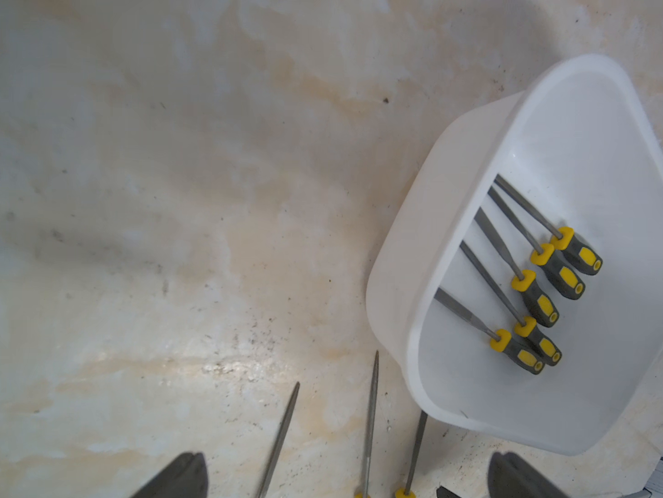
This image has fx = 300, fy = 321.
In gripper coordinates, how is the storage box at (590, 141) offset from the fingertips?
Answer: 13.6 cm to the right; 7.9 cm up; 11.6 cm forward
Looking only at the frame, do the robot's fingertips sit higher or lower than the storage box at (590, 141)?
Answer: Lower
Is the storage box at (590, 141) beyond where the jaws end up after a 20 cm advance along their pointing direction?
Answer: No
